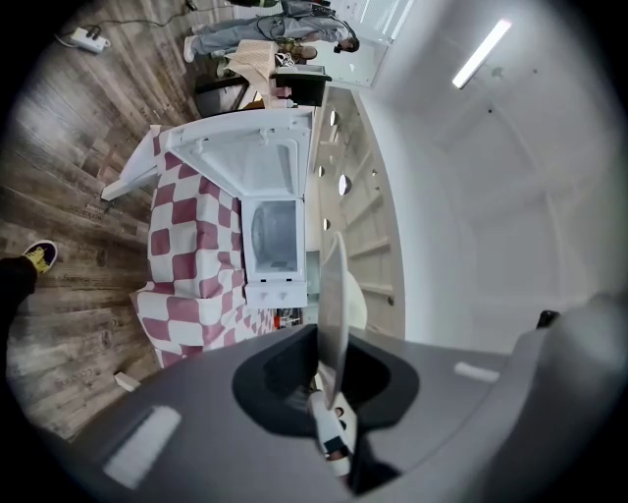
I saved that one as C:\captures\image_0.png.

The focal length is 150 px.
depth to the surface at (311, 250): 6.01 meters
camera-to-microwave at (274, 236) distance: 0.59 meters
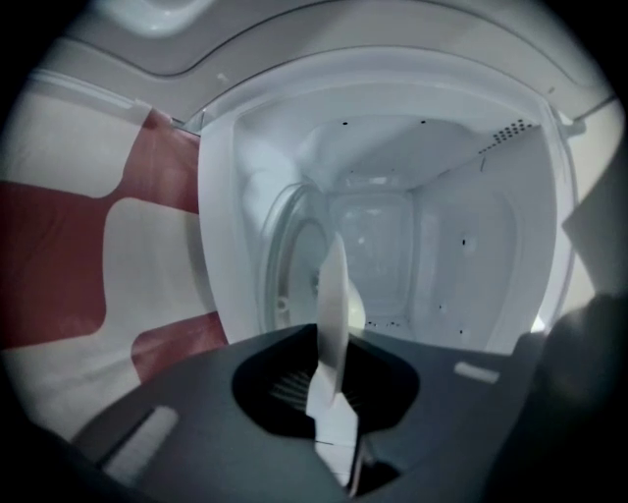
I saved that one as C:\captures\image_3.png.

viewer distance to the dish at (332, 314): 0.09 meters
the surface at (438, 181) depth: 0.18 meters
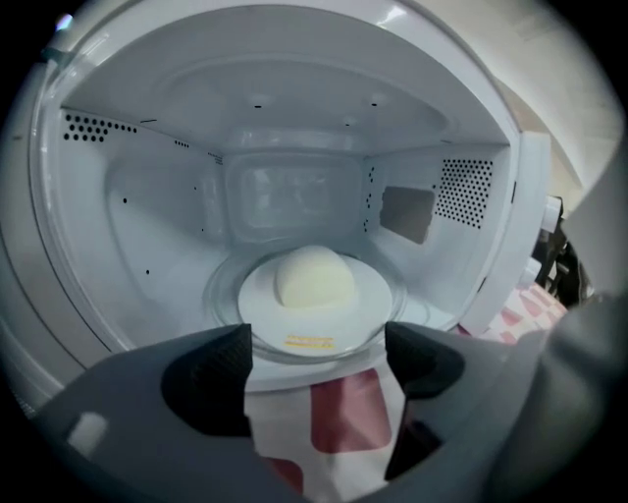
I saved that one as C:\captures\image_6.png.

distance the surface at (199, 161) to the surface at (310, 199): 0.21 meters
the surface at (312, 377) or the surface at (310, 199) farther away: The surface at (310, 199)
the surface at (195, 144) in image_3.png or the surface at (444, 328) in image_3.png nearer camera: The surface at (195, 144) in image_3.png
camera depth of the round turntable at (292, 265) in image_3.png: 0.13 meters
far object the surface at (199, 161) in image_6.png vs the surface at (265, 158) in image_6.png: The surface at (265, 158) in image_6.png
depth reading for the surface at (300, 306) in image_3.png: 0.15 meters
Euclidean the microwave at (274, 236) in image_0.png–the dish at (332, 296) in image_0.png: 0.53 meters
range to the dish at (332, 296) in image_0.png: 0.10 meters
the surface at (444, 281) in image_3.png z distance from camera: 0.20 meters
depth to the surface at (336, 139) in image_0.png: 4.53 meters
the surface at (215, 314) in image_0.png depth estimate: 0.33 meters
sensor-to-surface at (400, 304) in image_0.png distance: 1.61 meters
